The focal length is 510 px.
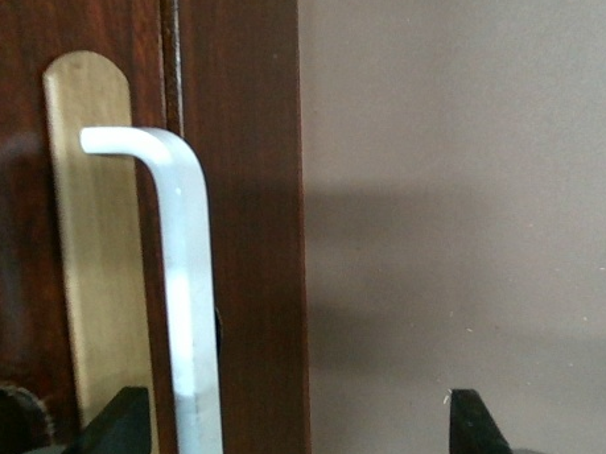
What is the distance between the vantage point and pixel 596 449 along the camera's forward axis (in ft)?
0.804

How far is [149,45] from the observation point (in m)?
0.167

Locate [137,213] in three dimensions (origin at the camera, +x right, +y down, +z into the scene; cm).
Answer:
(-5.1, -0.4, 16.3)

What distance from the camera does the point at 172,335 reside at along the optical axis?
145mm

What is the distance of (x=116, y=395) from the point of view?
0.473ft

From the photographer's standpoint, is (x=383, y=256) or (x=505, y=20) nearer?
(x=505, y=20)

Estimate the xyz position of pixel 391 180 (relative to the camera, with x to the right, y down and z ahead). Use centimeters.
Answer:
(4.7, -2.5, 26.7)

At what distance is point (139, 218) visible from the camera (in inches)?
6.44

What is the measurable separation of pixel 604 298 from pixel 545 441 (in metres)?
0.081

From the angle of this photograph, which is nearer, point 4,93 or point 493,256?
point 4,93

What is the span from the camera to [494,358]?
0.851ft

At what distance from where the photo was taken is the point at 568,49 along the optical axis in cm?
22.3

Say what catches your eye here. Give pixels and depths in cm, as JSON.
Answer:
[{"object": "white handle", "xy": [189, 335], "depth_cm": 14.3}, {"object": "pale brass-coloured plate", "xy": [98, 296], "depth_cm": 15.1}]

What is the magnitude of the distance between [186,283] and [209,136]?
0.076 meters

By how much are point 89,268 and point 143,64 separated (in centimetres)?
6.7

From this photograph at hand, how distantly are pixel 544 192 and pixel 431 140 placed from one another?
0.060m

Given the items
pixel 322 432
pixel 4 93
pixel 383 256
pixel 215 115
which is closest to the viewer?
pixel 4 93

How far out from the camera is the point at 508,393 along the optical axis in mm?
259
